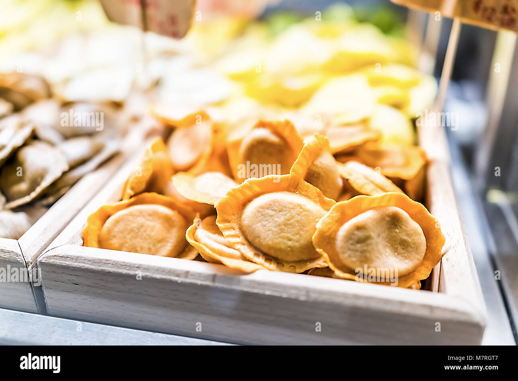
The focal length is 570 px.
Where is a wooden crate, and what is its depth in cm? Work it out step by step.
Location: (267, 289)
Opposite edges: (44, 289), (479, 289)
Size in the image = 479 − 44 = 435 px
True size ≈ 21.1 cm
Depth = focal length × true size ÷ size in the image = 570 × 21.1 ÷ 435 = 27.6 cm
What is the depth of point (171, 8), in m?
0.394
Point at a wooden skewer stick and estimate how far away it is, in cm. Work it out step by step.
Location: (448, 65)
Opposite edges: (438, 112), (457, 17)
Size in the image = √((457 − 438)² + (112 − 17)²) = 97 px
True size ≈ 6.6 cm
Depth = focal length × true size ÷ size in the image = 570 × 6.6 ÷ 97 = 38.8 cm
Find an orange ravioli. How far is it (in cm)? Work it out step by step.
Location: (380, 239)
Opposite edges: (315, 234), (443, 244)
Size in the image = √((443 − 315)² + (244 − 234)²) = 128 px
True size ≈ 6.3 cm
Depth = focal length × true size ÷ size in the image = 570 × 6.3 ÷ 128 = 28.1 cm
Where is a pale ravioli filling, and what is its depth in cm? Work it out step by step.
Location: (145, 230)
Opposite edges: (101, 230), (185, 230)
Size in the image = 185 − 101 = 84 px
True size ≈ 4.5 cm
Depth = focal length × true size ÷ size in the image = 570 × 4.5 ÷ 84 = 30.5 cm
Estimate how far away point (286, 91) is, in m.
0.472
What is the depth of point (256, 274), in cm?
27.1
